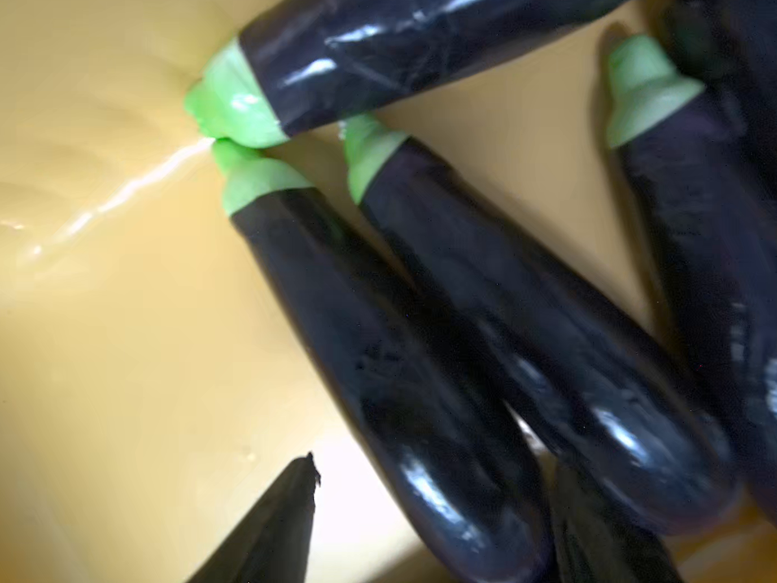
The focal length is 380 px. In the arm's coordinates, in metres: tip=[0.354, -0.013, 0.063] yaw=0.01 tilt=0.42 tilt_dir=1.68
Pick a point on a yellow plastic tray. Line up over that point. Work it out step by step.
Yellow plastic tray: at (38, 322)
Spot straight below the gripper: (429, 466)
Gap right in the picture ≈ -0.153 m
Gap up in the picture ≈ 0.026 m
Picture right, in the arm's axes = (cos(yaw), sin(yaw)) = (cos(0.01), sin(0.01)) = (1.000, 0.010)
Picture up, in the arm's axes = (-sin(yaw), cos(yaw)) = (-0.010, 1.000)
Move = gap right × picture right + gap up × picture up = -0.153 × (1.000, 0.010) + 0.026 × (-0.010, 1.000) = (-0.153, 0.024) m
Target = tip + move = (0.354, -0.013) + (-0.153, 0.024) = (0.201, 0.011) m
Distance to move = √((-0.153)² + 0.024²) = 0.155 m
Lined up before moving (within 0.02 m)? 0.155 ≥ 0.02, so no
